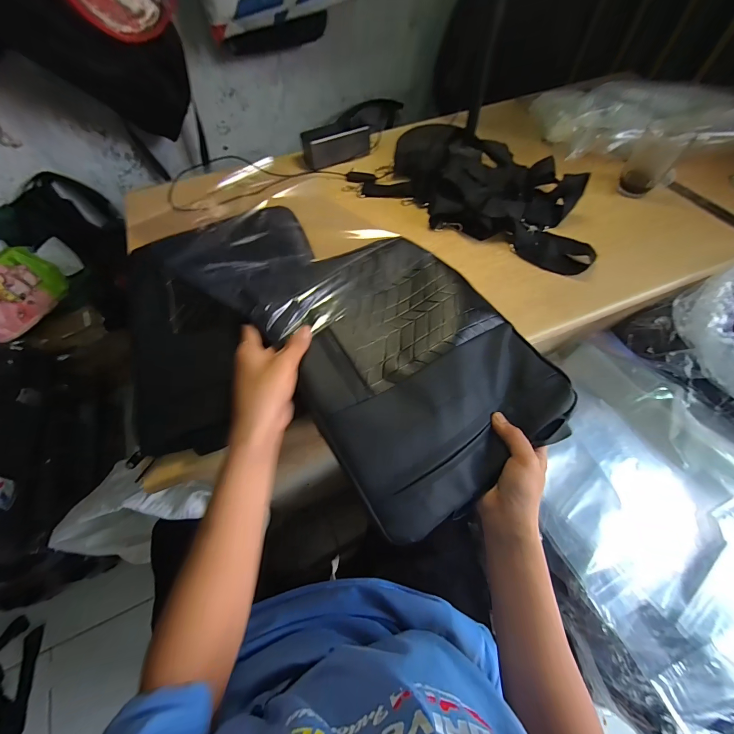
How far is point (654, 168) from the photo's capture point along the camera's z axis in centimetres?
54.1

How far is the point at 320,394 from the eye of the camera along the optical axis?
0.34m

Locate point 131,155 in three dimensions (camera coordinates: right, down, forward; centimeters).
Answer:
(-69.7, -62.5, 96.8)

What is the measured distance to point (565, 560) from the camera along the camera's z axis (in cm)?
43.4

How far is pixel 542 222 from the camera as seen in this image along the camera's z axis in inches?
20.95

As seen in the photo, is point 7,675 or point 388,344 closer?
point 388,344

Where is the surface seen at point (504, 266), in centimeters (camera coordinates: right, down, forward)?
(21.1, -15.4, 50.3)

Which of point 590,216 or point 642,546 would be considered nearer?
point 642,546

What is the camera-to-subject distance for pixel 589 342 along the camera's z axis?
58.4 cm

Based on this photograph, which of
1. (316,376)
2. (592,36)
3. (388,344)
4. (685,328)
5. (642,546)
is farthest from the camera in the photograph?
(592,36)

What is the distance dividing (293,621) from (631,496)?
1.629ft

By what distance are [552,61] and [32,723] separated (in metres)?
2.35

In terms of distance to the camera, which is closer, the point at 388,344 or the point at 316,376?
the point at 316,376

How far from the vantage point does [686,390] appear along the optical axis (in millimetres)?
510

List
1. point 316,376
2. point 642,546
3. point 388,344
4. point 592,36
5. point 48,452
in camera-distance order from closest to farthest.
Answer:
point 316,376, point 388,344, point 642,546, point 48,452, point 592,36

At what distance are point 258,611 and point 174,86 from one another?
1.12 metres

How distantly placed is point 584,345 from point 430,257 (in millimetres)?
340

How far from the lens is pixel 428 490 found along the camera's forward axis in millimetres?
317

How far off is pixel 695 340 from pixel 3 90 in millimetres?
1457

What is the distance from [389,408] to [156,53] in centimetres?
97.8

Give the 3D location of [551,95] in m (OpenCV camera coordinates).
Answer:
(0.383, -0.564, 0.679)

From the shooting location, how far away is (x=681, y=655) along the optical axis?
15.09 inches

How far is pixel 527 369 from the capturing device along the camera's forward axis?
15.32 inches
